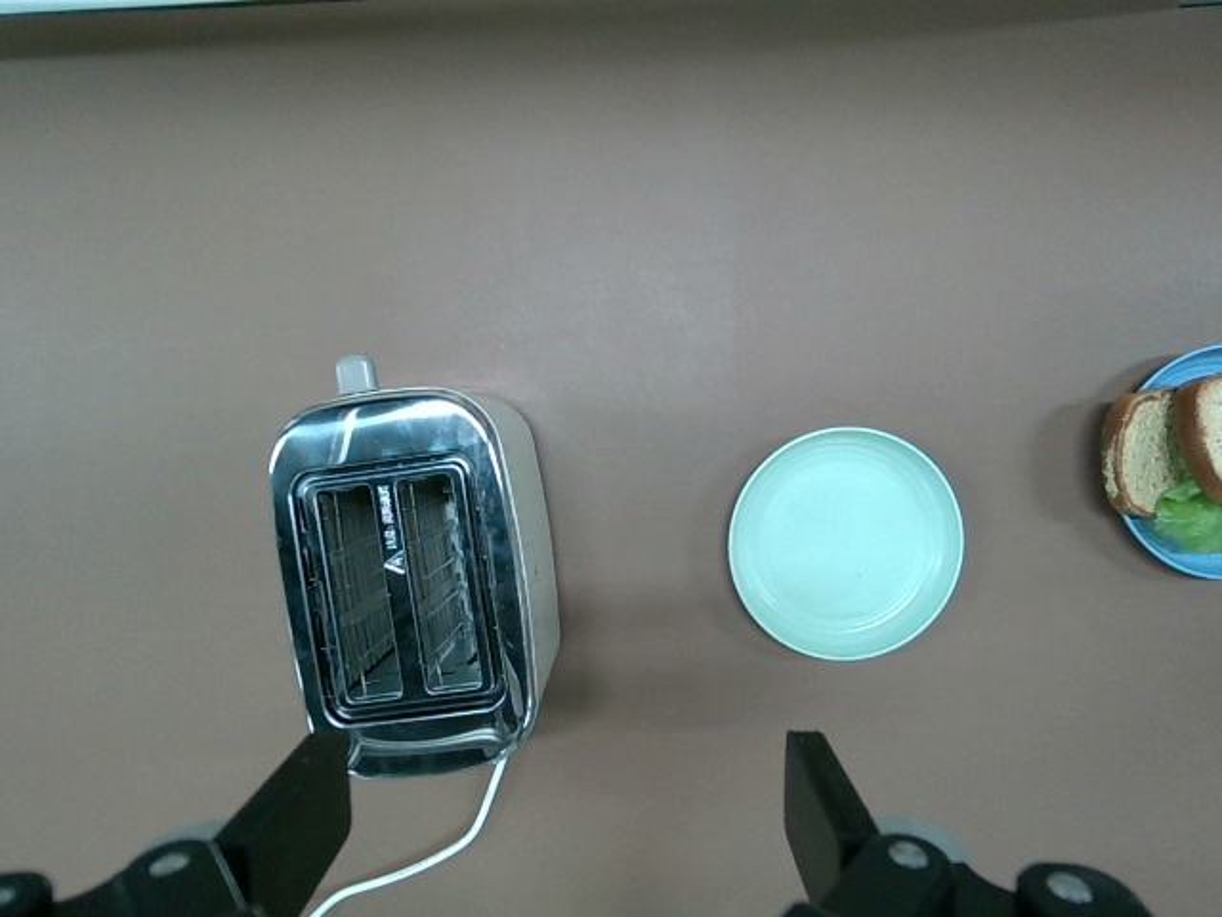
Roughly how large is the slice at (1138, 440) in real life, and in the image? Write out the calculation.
Real size ~ 9.9 cm
Edge pixels: (1135, 392), (1143, 514)
Size in pixels = sqrt((1143 - 1135)**2 + (514 - 392)**2) = 122 px
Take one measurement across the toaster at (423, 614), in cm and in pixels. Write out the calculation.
Real size ~ 24.5 cm
Edge pixels: (393, 390), (445, 770)
Size in pixels = sqrt((445 - 393)**2 + (770 - 390)**2) = 384 px
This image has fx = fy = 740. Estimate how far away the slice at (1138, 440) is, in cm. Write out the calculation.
Depth = focal length * real size / size in pixels = 740 * 9.9 / 122 = 60.0 cm
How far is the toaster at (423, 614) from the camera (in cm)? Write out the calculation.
Depth = focal length * real size / size in pixels = 740 * 24.5 / 384 = 47.2 cm
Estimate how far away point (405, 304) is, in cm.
64.1
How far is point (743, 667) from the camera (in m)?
0.66
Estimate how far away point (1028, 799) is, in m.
0.66
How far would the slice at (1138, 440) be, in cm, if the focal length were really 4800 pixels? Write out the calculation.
Depth = focal length * real size / size in pixels = 4800 * 9.9 / 122 = 389.5 cm
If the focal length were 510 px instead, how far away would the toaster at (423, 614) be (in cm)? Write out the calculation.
Depth = focal length * real size / size in pixels = 510 * 24.5 / 384 = 32.5 cm
